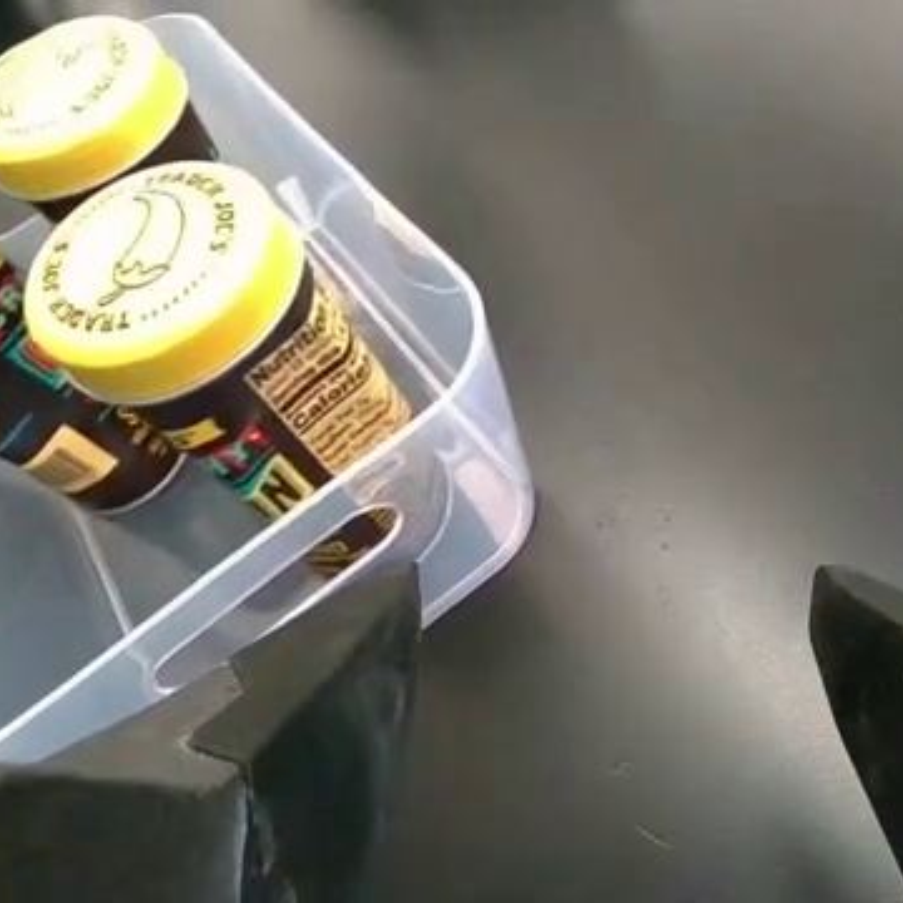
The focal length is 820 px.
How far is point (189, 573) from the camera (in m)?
0.25
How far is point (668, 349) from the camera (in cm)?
25.2
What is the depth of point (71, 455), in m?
0.23
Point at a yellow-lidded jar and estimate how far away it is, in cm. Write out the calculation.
Location: (186, 302)
Edges: (125, 403), (314, 262)
Size in the image = √((314 - 125)² + (403 - 262)²) = 236 px
Actual size ≈ 4.4 cm
Distance = focal length · actual size / size in the image = 820 · 4.4 / 236 = 15.3 cm
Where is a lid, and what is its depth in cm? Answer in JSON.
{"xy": [73, 101], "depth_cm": 17.8}
